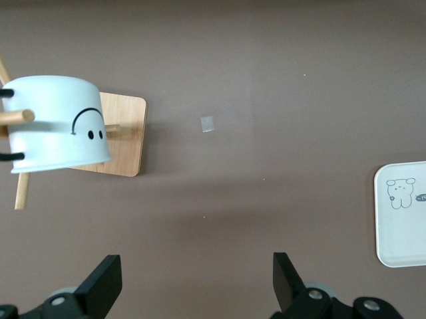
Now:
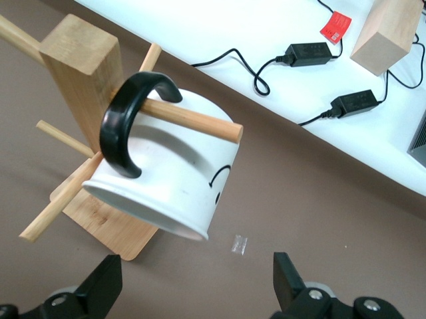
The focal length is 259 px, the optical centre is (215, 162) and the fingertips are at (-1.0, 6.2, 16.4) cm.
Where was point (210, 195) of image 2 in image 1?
[78, 139]
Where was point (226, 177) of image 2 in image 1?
[88, 117]
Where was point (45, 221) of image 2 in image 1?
[21, 196]
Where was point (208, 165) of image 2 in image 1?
[60, 124]
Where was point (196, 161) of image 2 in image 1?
[50, 127]
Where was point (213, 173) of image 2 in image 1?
[69, 126]
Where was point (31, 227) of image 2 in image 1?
[16, 202]
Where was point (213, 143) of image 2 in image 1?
[55, 107]
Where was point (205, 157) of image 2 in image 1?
[54, 121]
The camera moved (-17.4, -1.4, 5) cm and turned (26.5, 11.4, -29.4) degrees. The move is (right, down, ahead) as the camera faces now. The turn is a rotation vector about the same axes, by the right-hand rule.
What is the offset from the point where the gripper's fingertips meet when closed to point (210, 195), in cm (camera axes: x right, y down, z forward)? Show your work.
In image 1: (78, 139)
Lens distortion: small
Without the rotation = (78, 139) rotated by (-26.5, -11.4, 29.4) degrees = (7, 172)
Disparity in x = 7 - 210 = -203 px
Pixels from centre = 7 - 215 = -208 px
Depth = (focal length · move right - pixels from centre · move ahead) / disparity = (259 · (-17.4) - (-208) · 5) / (-203) = (-4506.6 - (-1040)) / (-203) = -3466.6 / (-203) = 17.1 cm
Right of the camera = (x - centre x) · depth / focal length = (210 - 215) · 17.1 / 259 = -0.3 cm
Down from the camera = (y - centre y) · depth / focal length = (195 - 162) · 17.1 / 259 = 2.2 cm
From the fingertips = (right, down, depth) - fingertips = (-0.3, 2.2, 17.1) - (-1.0, 6.2, 16.4) = (0.7, -4.0, 0.7) cm
Between the fingers? no
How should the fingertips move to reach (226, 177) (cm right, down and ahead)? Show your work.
In image 1: (88, 117)
Lens distortion: small
Without the rotation = (88, 117) rotated by (-26.5, -11.4, 29.4) degrees = (36, 159)
Disparity in x = 36 - 226 = -190 px
Pixels from centre = 36 - 215 = -179 px
Depth = (focal length · move right - pixels from centre · move ahead) / disparity = (259 · (-17.4) - (-179) · 5) / (-190) = (-4506.6 - (-895)) / (-190) = -3611.6 / (-190) = 19.0 cm
Right of the camera = (x - centre x) · depth / focal length = (226 - 215) · 19.0 / 259 = 0.8 cm
Down from the camera = (y - centre y) · depth / focal length = (177 - 162) · 19.0 / 259 = 1.1 cm
From the fingertips = (right, down, depth) - fingertips = (0.8, 1.1, 19.0) - (-1.0, 6.2, 16.4) = (1.8, -5.1, 2.6) cm
Between the fingers? no
